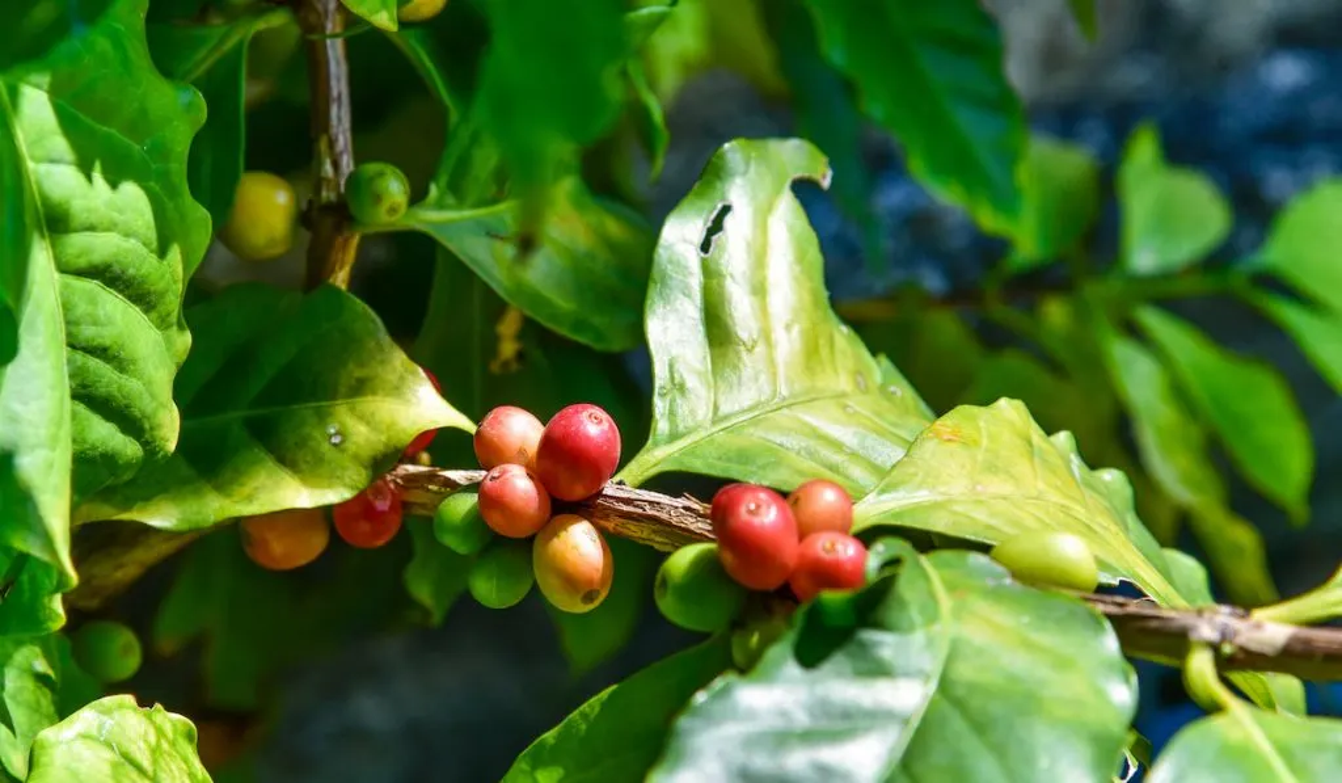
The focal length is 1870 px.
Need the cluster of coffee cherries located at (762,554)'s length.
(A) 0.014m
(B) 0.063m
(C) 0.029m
C
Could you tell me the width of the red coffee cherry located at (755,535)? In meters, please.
0.011m.
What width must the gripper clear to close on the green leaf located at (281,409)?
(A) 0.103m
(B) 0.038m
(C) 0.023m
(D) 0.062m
B
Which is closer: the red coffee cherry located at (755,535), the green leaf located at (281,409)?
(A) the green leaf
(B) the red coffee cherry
B
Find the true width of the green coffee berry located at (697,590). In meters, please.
0.013m.
